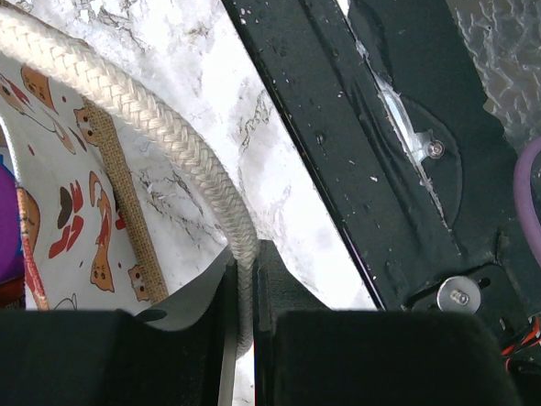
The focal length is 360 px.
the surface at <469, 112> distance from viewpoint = 0.236 meters
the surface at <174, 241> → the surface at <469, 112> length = 0.215 meters
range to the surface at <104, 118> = 0.234 meters
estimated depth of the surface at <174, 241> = 0.244 meters
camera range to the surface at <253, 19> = 0.234 meters
